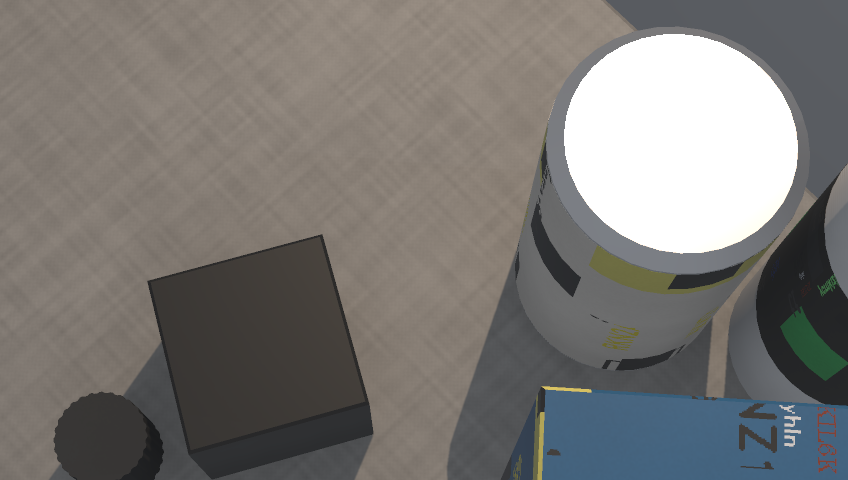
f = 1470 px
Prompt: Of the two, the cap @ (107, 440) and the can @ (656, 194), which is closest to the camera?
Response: the can

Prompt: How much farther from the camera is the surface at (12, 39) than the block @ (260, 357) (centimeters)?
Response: 8.5 centimeters

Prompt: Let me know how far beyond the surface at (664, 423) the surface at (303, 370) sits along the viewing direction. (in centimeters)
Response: 12.4 centimeters

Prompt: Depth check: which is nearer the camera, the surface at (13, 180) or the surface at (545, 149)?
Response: the surface at (545, 149)

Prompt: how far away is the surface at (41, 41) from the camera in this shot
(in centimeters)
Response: 50.3 centimeters

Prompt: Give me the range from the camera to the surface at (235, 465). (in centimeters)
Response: 44.7 centimeters

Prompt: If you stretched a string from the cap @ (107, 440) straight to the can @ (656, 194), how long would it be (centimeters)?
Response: 18.1 centimeters

